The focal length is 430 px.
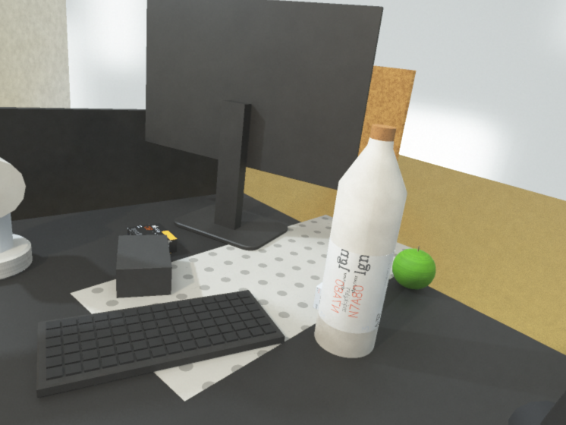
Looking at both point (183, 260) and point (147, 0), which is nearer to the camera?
point (183, 260)

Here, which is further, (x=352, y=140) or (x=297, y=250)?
(x=297, y=250)

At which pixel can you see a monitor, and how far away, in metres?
(257,95), 0.871 metres

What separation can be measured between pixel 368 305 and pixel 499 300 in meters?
1.95

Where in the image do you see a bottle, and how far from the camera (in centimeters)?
[361,248], 54.4 centimeters

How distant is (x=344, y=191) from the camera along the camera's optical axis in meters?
0.54

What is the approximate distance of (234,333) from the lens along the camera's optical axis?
0.59m

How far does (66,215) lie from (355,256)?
68.8cm

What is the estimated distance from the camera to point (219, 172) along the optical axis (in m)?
0.93

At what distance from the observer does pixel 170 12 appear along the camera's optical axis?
0.92 meters

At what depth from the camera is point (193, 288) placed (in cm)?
72.1

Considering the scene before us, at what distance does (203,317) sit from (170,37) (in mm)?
631

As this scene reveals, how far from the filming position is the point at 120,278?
660 mm

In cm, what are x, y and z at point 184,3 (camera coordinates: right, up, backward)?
(-20.4, 43.4, -90.0)

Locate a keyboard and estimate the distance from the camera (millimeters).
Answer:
(148, 339), 560 millimeters

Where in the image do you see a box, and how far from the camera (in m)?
[143,266], 0.669 m

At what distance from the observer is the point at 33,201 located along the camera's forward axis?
0.99 m

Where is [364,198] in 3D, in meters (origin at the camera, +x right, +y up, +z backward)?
(0.099, 0.017, -0.524)

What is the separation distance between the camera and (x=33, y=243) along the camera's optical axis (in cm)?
81.0

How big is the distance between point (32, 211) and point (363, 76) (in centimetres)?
78.5

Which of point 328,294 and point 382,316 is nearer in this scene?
point 328,294
